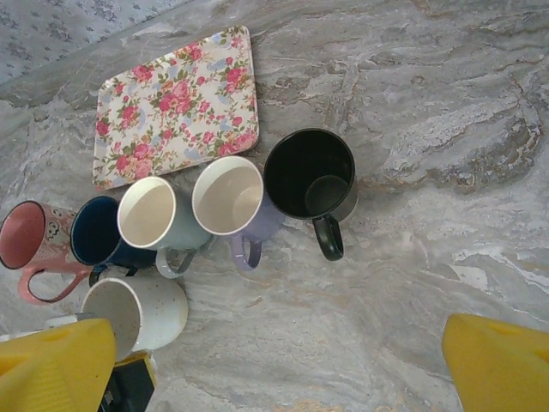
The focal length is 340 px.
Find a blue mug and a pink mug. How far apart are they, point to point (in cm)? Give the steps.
Blue mug: at (98, 246), depth ≈ 45.4 cm
Pink mug: at (35, 231), depth ≈ 45.9 cm
Difference in the image plane ≈ 9.2 cm
Depth difference = 45.9 − 45.4 = 0.5 cm
Total distance = √(difference in the image plane² + depth difference²) = √(9.2² + 0.5²) = 9.2 cm
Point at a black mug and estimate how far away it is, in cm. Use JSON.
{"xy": [310, 166], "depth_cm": 38.1}
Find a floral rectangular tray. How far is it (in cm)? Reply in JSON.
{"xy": [177, 112], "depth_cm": 52.6}
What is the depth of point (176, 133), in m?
0.516
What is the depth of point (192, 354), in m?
0.419
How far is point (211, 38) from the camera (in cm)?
52.9
